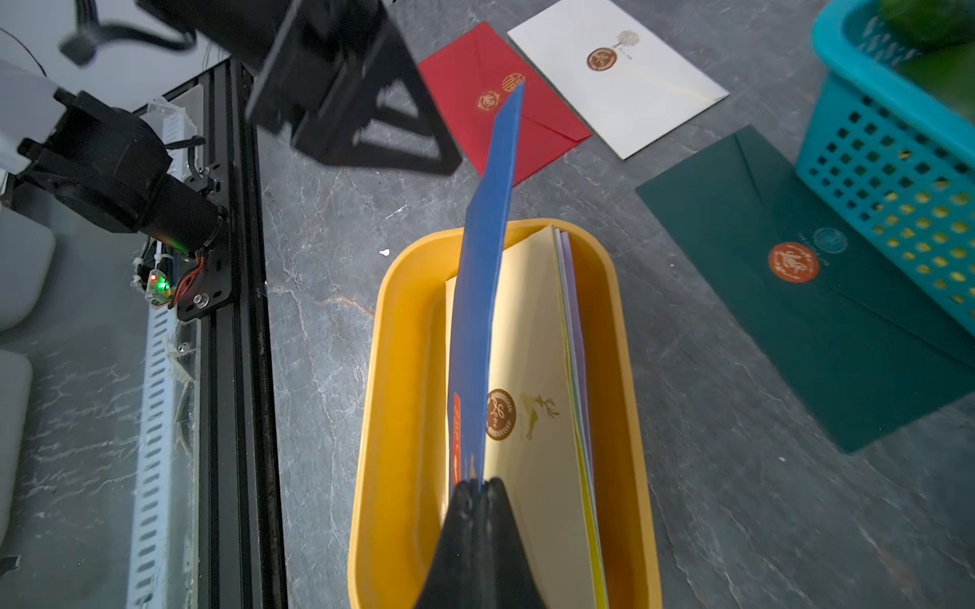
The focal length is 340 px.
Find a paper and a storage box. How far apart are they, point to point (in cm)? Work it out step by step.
Paper: at (624, 79), depth ≈ 34.1 cm
Storage box: at (401, 493), depth ≈ 24.3 cm
Difference across the image ≈ 39.2 cm
Depth difference = 34.1 - 24.3 = 9.8 cm
Distance = √(difference across the image² + depth difference²) = √(39.2² + 9.8²) = 40.4 cm
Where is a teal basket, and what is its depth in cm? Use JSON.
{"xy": [858, 166], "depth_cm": 21.6}
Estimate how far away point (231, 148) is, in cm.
45.6
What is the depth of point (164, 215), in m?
0.345
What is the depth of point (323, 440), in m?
0.294
